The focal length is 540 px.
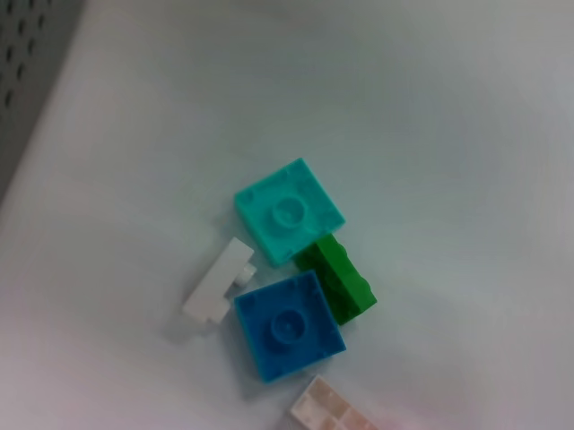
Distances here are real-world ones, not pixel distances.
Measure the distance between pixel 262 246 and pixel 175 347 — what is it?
4.8 cm

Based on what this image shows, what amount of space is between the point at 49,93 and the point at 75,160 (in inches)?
1.08

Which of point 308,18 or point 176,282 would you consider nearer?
point 176,282

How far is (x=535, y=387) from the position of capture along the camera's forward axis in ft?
0.692

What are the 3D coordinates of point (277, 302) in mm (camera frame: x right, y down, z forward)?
(-1, 31, 200)

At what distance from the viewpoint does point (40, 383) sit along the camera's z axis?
0.619 ft

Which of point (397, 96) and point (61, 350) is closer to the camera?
point (61, 350)

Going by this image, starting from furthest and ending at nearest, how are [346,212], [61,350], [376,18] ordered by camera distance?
[376,18] → [346,212] → [61,350]

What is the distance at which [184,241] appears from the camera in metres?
0.210

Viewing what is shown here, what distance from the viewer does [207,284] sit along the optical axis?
0.635 ft

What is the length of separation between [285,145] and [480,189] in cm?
8.4

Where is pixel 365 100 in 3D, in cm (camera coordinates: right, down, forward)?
(3.7, -5.1, 23.8)

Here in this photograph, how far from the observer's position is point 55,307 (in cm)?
19.7

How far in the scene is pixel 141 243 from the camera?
0.681ft

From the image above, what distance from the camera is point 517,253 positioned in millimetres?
226

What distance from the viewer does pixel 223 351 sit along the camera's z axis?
200mm

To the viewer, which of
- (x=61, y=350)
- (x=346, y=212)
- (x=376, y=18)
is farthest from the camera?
(x=376, y=18)

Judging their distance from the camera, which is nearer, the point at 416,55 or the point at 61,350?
the point at 61,350

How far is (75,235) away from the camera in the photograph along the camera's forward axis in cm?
20.5

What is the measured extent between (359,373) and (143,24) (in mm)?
168

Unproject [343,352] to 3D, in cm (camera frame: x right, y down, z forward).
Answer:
(2.3, 5.1, 20.6)

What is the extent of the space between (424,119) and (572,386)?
12.2 cm

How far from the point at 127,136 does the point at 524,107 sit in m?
0.173
